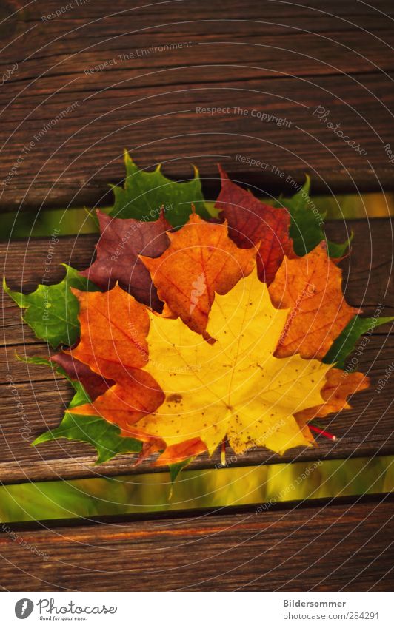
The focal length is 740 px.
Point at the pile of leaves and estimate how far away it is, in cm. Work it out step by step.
Position in the image: (200, 325)
Opposite edges: (28, 360), (386, 319)
Apparent size = sqrt((386 - 28)^2 + (360 - 319)^2) = 360 px
True size: about 26.4 cm
Depth = focal length * true size / apparent size = 740 * 26.4 / 360 = 54.3 cm
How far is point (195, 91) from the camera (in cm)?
59.0
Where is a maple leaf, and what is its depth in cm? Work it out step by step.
Position in the image: (229, 377)
Opposite edges: (103, 397), (329, 366)
Apparent size = sqrt((329 - 103)^2 + (397 - 366)^2) = 228 px
True size: about 16.5 cm
Depth = focal length * true size / apparent size = 740 * 16.5 / 228 = 53.6 cm
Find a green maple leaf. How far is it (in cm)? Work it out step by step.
Position in the image: (86, 424)
Opposite edges: (19, 359), (117, 453)
Apparent size = sqrt((117 - 19)^2 + (453 - 359)^2) = 136 px
True size: about 10.6 cm
Depth = focal length * true size / apparent size = 740 * 10.6 / 136 = 57.7 cm
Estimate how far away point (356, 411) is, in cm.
59.9
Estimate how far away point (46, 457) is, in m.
0.599
